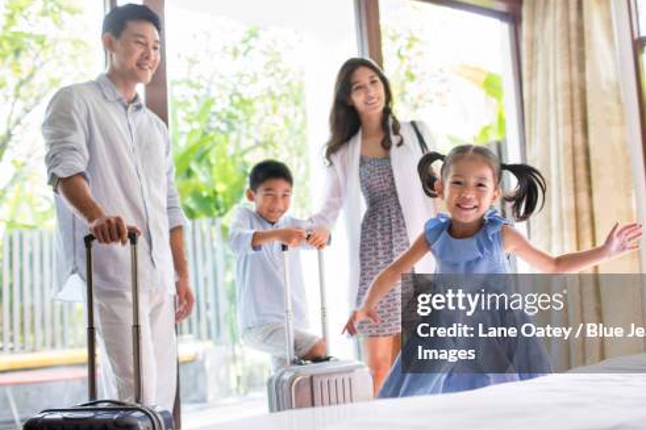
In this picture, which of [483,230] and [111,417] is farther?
[483,230]

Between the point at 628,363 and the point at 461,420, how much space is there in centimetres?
61

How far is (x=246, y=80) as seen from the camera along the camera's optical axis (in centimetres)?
554

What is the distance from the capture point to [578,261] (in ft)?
7.63

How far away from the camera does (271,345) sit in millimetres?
2873

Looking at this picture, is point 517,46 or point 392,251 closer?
point 392,251

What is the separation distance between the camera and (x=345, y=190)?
10.2 feet

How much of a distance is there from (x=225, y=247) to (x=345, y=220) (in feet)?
8.45

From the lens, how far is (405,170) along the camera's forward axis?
9.94ft

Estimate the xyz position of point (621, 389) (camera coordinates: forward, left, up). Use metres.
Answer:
(0.99, -0.38, -0.22)

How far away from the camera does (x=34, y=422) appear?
1738 mm

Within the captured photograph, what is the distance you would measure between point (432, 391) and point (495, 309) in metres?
0.32

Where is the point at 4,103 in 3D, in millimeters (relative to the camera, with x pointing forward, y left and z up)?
(5865, 2373, 833)

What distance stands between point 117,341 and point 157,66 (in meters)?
1.00

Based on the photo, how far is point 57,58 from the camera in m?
5.89

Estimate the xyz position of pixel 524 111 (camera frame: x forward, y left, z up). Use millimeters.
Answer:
(4406, -1134, 585)

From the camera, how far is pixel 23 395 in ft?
18.1

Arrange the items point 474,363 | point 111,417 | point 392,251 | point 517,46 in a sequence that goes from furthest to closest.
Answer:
point 517,46
point 392,251
point 474,363
point 111,417

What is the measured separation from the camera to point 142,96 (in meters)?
3.02

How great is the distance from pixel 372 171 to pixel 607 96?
1.75 metres

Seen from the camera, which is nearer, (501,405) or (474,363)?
(501,405)

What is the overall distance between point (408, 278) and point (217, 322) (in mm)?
2852

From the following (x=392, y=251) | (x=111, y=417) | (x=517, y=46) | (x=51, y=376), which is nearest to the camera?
(x=111, y=417)
